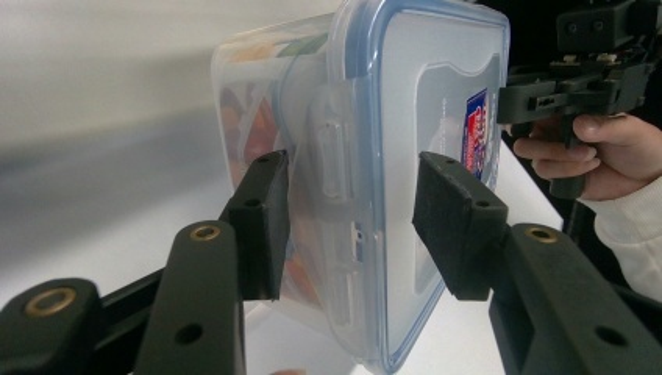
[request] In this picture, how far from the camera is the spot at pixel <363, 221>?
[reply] Estimated at 4.1in.
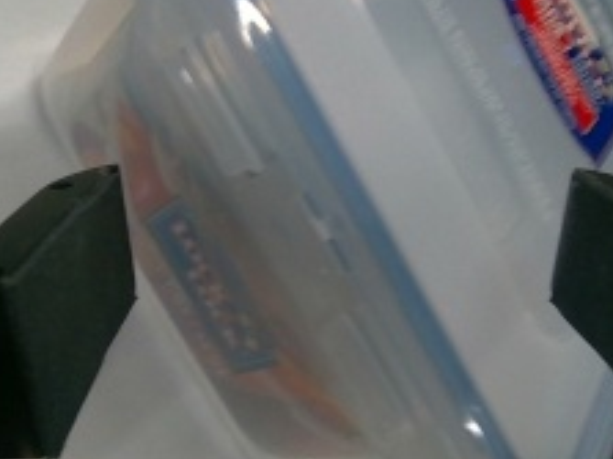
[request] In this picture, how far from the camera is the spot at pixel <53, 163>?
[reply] Estimated at 4.9in.
